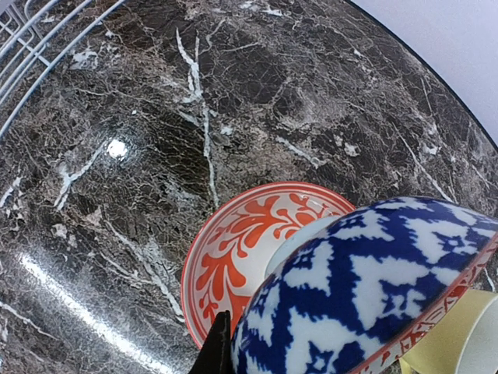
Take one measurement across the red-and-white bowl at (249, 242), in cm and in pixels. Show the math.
Actual span ≈ 9.7 cm
Edges: (183, 313), (311, 183)
Apparent span = √((311 - 183)² + (313 - 183)²) = 182 px
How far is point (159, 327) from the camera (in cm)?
18.2
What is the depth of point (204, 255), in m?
0.139
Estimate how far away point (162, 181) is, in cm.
19.7
